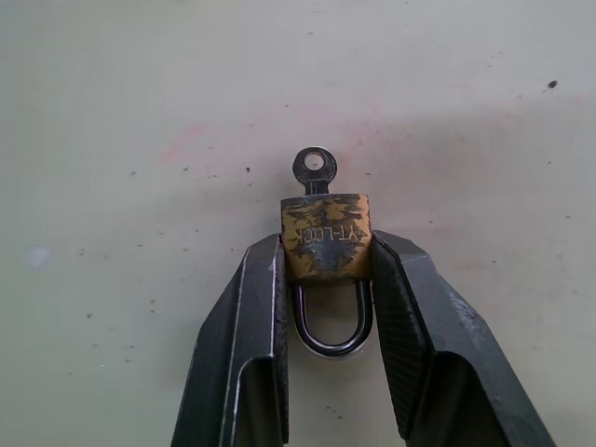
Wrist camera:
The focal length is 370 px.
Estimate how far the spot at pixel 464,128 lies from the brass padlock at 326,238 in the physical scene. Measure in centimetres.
6.8 cm
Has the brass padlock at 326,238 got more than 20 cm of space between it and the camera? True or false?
false
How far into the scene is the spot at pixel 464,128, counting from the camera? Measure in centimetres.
12.3 cm
